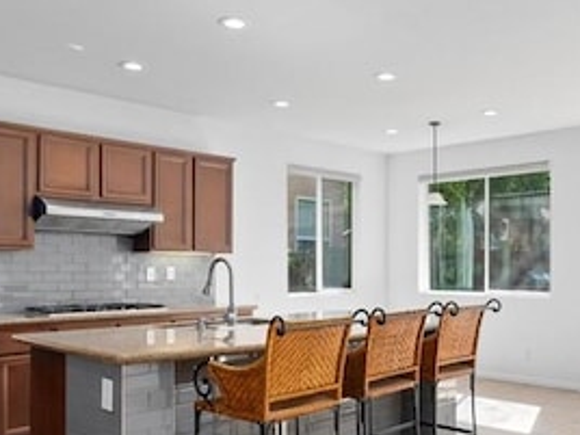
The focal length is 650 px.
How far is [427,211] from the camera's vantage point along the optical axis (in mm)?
7834

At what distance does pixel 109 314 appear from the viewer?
15.8 ft

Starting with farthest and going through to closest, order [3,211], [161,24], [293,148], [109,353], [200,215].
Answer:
[293,148], [200,215], [3,211], [161,24], [109,353]

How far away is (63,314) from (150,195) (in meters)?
1.25

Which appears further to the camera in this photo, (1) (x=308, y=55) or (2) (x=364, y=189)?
(2) (x=364, y=189)

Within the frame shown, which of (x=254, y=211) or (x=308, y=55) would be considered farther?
(x=254, y=211)

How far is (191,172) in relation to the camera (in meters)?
5.86

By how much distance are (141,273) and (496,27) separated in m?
3.61

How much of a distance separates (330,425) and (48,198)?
8.86 feet

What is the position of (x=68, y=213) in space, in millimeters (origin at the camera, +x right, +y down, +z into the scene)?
(-1556, -15, 4982)

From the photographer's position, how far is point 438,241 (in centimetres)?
776

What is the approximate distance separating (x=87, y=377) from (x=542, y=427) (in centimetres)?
353

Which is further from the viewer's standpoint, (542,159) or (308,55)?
(542,159)

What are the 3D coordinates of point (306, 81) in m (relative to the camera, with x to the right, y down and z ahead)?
(0.15, -1.01, 4.97)

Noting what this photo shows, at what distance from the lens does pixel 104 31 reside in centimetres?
410

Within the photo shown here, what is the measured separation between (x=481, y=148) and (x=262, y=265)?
2.77 metres

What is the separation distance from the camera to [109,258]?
18.5ft

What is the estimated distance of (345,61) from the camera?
175 inches

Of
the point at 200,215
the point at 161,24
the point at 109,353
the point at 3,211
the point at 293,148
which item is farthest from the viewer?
the point at 293,148

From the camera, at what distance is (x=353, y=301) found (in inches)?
301

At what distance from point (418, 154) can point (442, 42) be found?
3.91m

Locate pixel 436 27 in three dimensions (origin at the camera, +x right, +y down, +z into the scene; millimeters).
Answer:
(851, -1083, 3727)

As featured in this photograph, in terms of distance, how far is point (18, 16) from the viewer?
3.92 m
